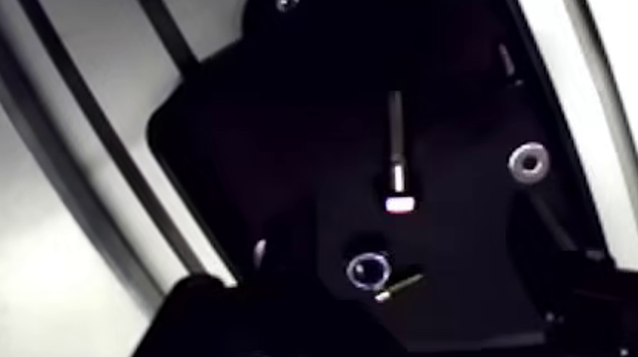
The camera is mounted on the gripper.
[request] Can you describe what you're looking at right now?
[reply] I'm looking at a dark, tray-like surface with a few loose metal parts on it, including bolt-like pieces and ring-shaped pieces. Brighter, pale areas lie on both sides of it, and dark shapes that may be parts of my gripper show along the bottom edge.
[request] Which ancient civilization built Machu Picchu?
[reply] The Inca
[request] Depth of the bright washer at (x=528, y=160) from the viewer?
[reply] ~23.1 centimetres
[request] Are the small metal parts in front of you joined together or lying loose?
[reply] Mostly lying loose
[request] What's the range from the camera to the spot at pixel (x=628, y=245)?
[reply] ~24.9 centimetres
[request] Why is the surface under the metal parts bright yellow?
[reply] It isn't yellow; the surface under the metal parts is black or very dark.
